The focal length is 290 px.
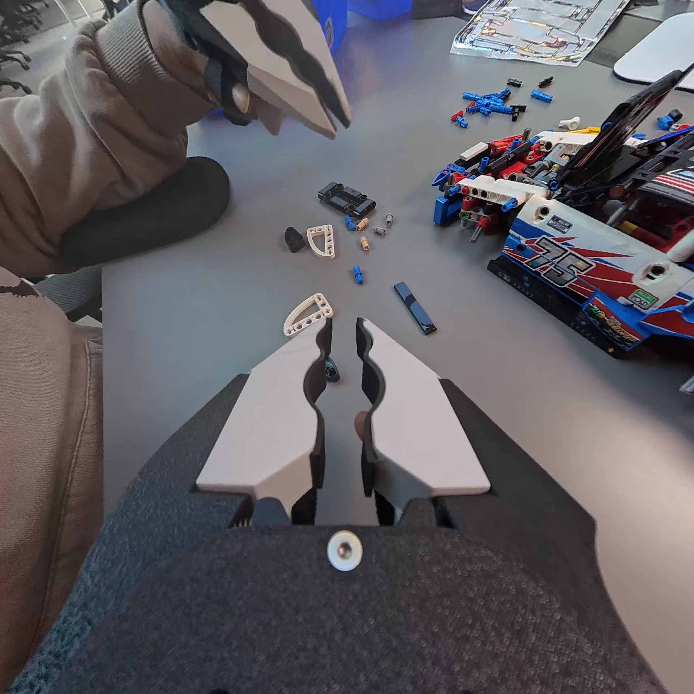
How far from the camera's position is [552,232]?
0.571ft

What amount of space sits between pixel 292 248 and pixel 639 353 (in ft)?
0.82

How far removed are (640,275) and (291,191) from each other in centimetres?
29.0

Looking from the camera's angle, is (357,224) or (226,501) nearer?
(226,501)

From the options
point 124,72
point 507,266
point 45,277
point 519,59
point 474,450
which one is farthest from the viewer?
point 45,277

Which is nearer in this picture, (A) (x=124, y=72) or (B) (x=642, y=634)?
(B) (x=642, y=634)

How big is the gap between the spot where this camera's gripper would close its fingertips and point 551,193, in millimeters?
157

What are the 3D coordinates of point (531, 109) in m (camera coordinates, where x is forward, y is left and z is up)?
(0.304, -0.192, 0.247)

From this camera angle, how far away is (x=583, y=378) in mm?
169

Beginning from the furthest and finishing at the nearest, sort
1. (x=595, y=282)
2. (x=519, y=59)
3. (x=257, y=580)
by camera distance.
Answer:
(x=519, y=59) > (x=595, y=282) > (x=257, y=580)

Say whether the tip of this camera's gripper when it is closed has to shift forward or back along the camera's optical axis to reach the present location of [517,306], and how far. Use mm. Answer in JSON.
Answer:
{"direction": "forward", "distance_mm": 45}

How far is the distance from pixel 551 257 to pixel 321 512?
8.01 inches

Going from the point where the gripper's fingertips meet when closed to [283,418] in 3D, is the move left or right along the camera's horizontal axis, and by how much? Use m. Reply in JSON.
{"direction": "left", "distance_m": 0.017}

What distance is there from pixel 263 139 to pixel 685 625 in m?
0.51

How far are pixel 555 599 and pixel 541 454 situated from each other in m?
0.13

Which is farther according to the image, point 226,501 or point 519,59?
point 519,59

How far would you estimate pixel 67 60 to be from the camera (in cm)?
23.3

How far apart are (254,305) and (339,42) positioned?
0.52m

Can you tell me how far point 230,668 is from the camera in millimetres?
38

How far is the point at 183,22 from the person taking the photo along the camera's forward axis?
17.5 cm

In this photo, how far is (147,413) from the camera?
0.20 metres

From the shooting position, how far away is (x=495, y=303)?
0.20 meters

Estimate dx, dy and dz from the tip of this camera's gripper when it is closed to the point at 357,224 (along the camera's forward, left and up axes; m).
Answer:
(0.111, -0.010, 0.097)

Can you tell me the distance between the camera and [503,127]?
297 mm

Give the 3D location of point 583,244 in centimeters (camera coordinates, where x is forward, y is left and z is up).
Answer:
(16.4, -13.3, 5.8)

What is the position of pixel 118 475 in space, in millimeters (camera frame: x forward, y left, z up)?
(187, 147, -82)

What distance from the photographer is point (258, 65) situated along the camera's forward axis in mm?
184
